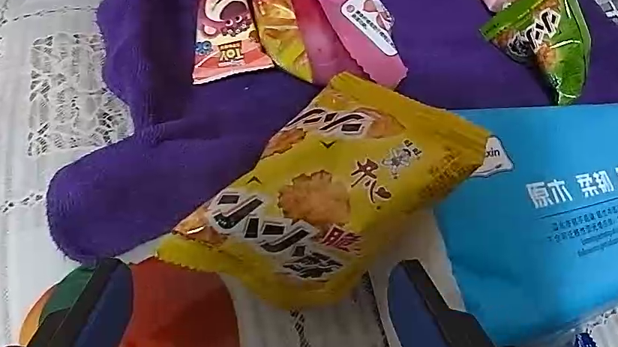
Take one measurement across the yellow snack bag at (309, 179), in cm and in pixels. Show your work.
Actual size ≈ 4.4 cm
Edges: (271, 139), (377, 252)
Size in pixels = √((377 − 271)² + (252 − 139)²) = 155 px
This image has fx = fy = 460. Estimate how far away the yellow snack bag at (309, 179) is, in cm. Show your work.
Distance from the camera = focal length × actual size / size in pixels = 460 × 4.4 / 155 = 13.1 cm
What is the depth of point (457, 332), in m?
0.08
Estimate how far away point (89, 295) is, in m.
0.10
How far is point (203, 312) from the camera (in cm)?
16.0
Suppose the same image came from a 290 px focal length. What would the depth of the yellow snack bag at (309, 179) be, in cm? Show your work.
Distance from the camera = focal length × actual size / size in pixels = 290 × 4.4 / 155 = 8.2 cm
